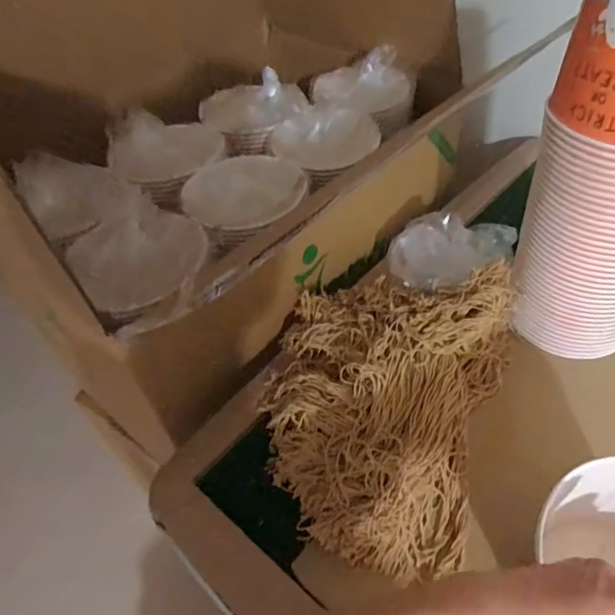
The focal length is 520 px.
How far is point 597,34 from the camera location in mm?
401

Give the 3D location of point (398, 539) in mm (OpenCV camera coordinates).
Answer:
(87, 218, 489)

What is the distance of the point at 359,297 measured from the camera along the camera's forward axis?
2.238ft

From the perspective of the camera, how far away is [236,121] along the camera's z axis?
811 millimetres

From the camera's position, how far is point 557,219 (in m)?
0.513

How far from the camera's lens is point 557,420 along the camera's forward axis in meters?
0.575

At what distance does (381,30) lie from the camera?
2.777 ft

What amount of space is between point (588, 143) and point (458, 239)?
266 mm

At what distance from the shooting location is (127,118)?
2.552 feet

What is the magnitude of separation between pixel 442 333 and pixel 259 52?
71.7 cm

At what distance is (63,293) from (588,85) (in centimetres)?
67.8

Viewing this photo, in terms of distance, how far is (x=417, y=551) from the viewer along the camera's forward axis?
1.619ft

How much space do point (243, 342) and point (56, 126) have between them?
1.124 ft

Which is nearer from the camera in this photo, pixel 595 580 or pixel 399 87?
pixel 595 580

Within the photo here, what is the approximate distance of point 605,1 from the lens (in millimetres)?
389

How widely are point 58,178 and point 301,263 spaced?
11.98 inches

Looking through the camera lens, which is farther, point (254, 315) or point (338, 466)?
point (254, 315)

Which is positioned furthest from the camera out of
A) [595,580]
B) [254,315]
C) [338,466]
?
[254,315]

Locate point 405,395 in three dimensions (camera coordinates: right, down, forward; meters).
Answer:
(0.104, 0.093, 0.539)

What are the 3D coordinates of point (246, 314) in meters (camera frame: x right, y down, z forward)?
(-0.074, 0.008, 0.668)

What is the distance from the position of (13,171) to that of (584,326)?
2.167ft

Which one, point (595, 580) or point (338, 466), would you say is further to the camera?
point (338, 466)

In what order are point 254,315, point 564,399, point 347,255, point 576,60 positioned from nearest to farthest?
point 576,60
point 564,399
point 254,315
point 347,255
